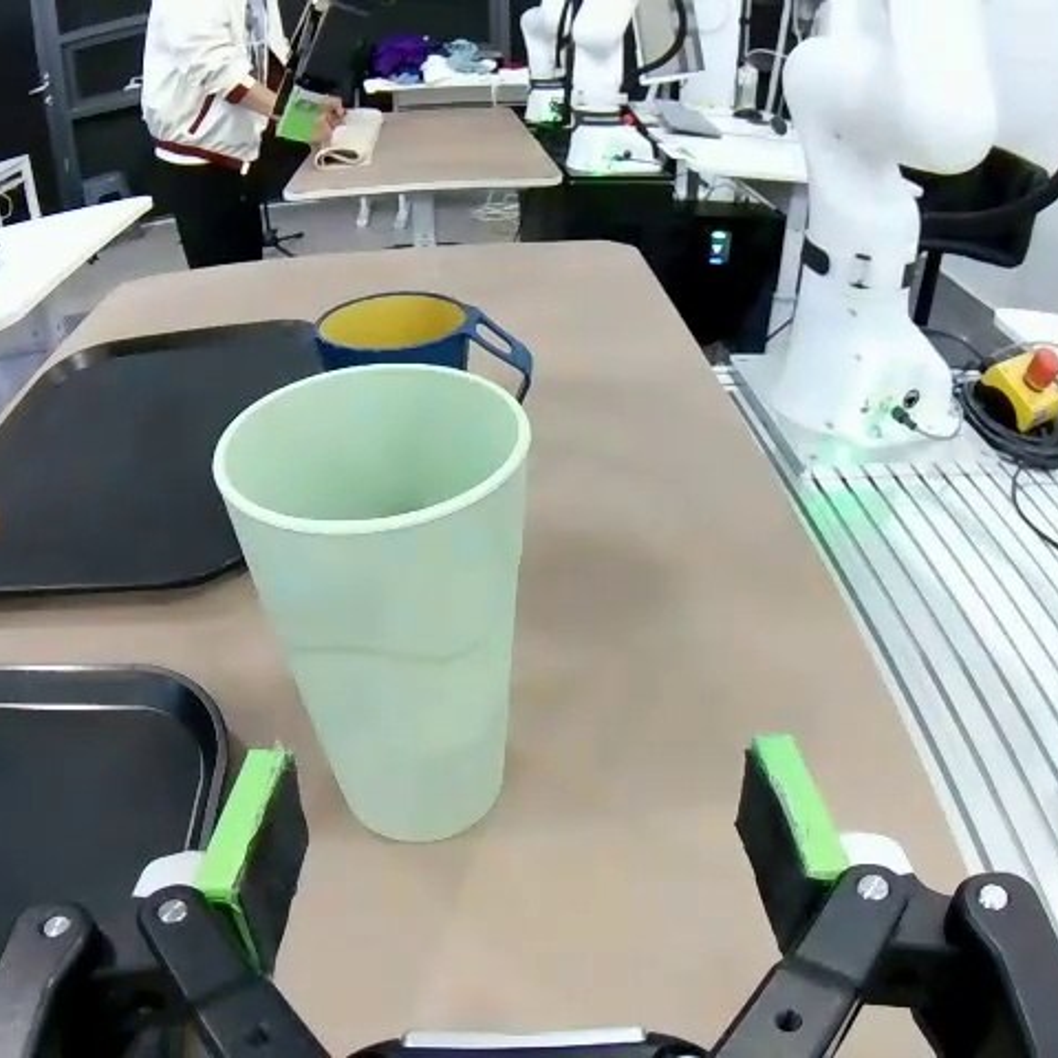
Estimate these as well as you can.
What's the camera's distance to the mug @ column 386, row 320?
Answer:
Estimated at 41.8 cm.
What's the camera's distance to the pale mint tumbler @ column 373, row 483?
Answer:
Estimated at 26.4 cm.
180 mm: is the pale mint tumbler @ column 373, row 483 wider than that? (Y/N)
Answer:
N
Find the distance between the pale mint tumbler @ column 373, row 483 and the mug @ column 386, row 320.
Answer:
~18.5 cm
